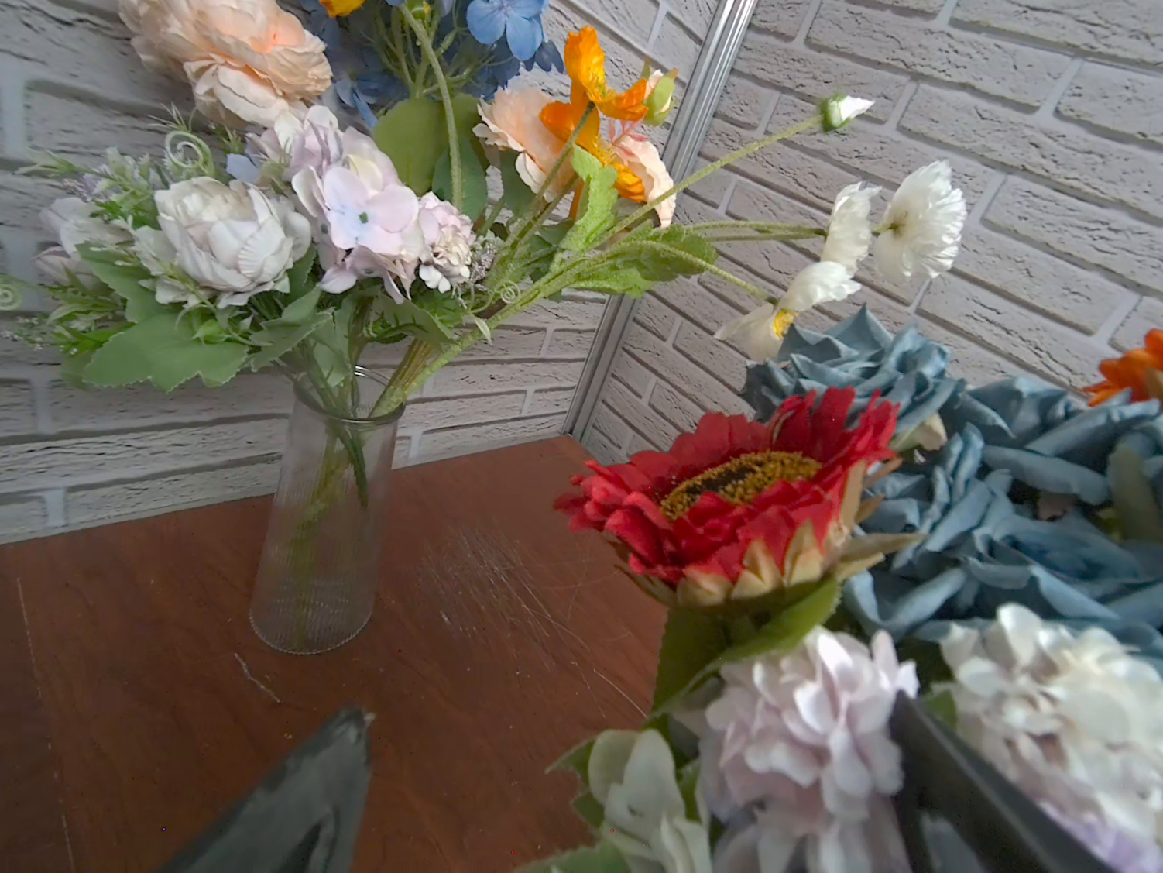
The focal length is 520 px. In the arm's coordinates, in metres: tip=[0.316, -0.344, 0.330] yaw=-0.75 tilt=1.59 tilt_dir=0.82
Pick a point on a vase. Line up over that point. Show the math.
Vase: pixel (324, 538)
Spot straight below the gripper: below the image
Offset right in the image ~ -0.148 m
Offset up in the image ~ 0.247 m
Image right, in the arm's axes = (cos(yaw), sin(yaw)) = (cos(-0.75), sin(-0.75)) = (0.732, -0.682)
Image up, in the arm's axes = (-sin(yaw), cos(yaw)) = (0.682, 0.732)
Move = offset right * image right + offset up * image up = -0.148 * (0.732, -0.682) + 0.247 * (0.682, 0.732) = (0.060, 0.282) m
New position = tip + move = (0.316, -0.344) + (0.060, 0.282) = (0.376, -0.062) m
Distance to move = sqrt(0.060**2 + 0.282**2) = 0.288 m
Already lined up (within 0.02 m)? 0.288 >= 0.02, so no
